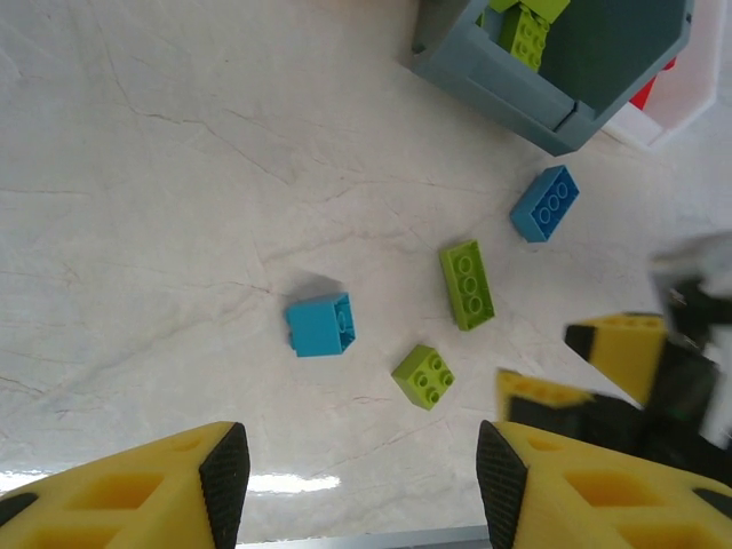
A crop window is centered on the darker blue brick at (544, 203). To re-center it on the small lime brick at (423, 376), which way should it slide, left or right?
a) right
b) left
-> b) left
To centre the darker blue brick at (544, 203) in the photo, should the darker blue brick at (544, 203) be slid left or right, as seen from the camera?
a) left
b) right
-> a) left
